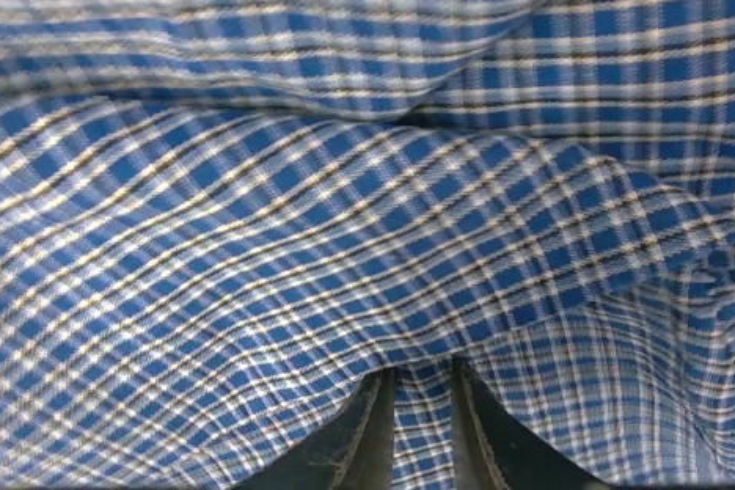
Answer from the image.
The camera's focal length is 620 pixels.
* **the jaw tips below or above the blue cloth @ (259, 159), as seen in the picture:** Below.
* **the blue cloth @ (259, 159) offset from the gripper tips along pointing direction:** 1 centimetre.
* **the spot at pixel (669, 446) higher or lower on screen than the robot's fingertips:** Lower.
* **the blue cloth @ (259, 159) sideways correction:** 3 centimetres left.
